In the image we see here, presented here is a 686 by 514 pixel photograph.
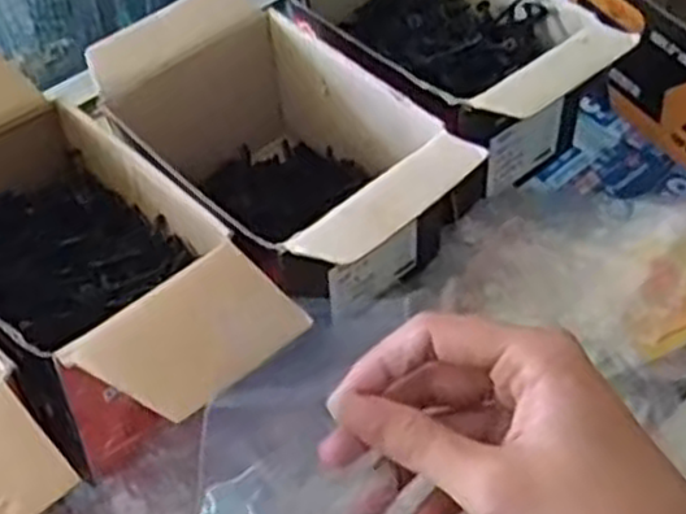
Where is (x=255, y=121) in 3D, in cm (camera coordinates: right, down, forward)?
(-4.4, -6.9, 47.2)

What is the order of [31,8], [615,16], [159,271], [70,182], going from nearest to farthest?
1. [159,271]
2. [70,182]
3. [615,16]
4. [31,8]

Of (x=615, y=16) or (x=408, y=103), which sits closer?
(x=408, y=103)

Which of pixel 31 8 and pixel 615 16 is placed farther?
pixel 31 8

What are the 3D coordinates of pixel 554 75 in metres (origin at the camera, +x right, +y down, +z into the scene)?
(0.089, -0.076, 0.390)

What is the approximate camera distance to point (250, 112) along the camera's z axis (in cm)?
46.7

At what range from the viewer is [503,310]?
0.391 meters

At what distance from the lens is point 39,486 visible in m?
0.284

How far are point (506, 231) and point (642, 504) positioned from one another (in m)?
0.171

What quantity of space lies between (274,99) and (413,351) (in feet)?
0.706

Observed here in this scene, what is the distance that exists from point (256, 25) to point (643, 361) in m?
0.231

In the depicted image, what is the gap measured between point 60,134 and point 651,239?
0.864 feet

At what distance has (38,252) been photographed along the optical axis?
0.394 metres

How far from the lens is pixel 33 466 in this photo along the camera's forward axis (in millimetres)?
287

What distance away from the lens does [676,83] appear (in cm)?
45.1

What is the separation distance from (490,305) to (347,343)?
6.3 cm

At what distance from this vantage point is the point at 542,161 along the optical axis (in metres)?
0.459

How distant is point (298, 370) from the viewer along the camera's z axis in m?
0.379

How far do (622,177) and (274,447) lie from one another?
303 mm

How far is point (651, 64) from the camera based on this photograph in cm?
46.3

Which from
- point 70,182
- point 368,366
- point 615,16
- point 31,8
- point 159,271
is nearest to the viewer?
point 368,366

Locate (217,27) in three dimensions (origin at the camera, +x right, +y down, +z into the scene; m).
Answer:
(-0.057, -0.105, 0.427)
